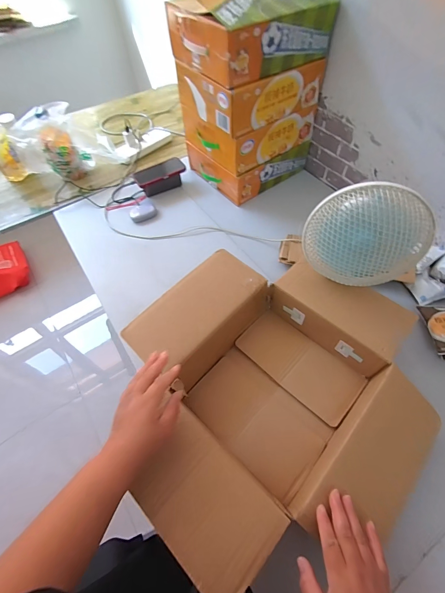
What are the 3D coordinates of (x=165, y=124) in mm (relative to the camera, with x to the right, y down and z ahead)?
(-240, -727, 1229)

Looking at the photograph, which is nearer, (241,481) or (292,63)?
(241,481)

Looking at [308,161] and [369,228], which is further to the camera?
[308,161]

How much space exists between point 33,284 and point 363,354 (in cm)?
195.0

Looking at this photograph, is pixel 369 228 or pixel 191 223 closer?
pixel 369 228

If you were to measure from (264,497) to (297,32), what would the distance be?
0.93 meters

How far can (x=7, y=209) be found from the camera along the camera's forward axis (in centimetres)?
98.5

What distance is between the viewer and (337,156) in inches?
34.60

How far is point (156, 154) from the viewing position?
3.643 feet

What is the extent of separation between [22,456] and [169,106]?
173.7cm

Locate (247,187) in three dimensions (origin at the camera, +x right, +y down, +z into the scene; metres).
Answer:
(0.075, -0.332, 0.889)

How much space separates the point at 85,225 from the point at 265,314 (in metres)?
0.61

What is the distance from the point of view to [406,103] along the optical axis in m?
0.66

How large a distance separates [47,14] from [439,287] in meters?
2.06

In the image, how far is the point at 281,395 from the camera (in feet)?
1.95

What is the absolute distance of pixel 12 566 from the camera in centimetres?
27.7

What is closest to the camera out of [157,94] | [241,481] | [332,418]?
[241,481]

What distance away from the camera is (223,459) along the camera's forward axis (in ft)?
1.44

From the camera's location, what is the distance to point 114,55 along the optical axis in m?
1.67

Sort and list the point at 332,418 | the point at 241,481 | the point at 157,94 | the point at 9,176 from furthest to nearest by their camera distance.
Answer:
the point at 157,94
the point at 9,176
the point at 332,418
the point at 241,481

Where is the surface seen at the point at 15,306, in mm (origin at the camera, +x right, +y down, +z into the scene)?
(-1275, 64, 1794)

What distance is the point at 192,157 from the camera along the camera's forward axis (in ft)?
3.19

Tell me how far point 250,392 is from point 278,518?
22.5 centimetres
